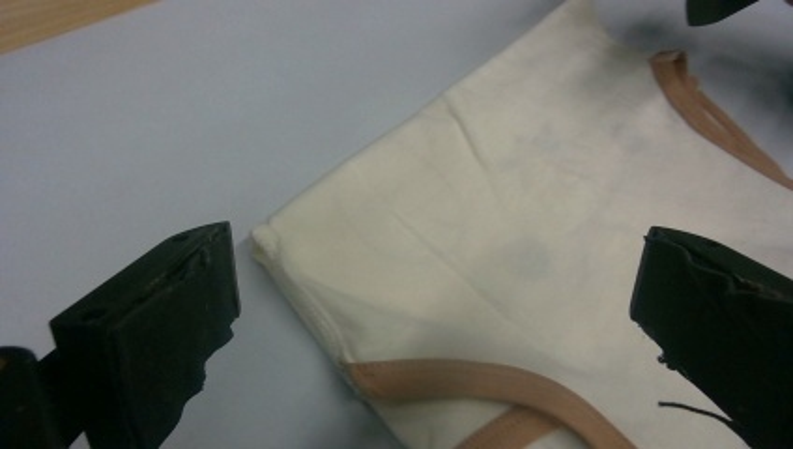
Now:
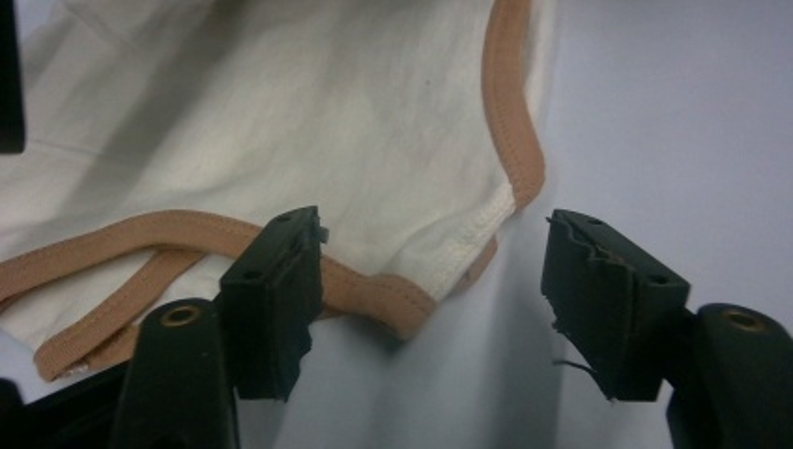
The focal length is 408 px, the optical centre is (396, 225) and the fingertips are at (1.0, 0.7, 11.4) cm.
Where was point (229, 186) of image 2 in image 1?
[591, 375]
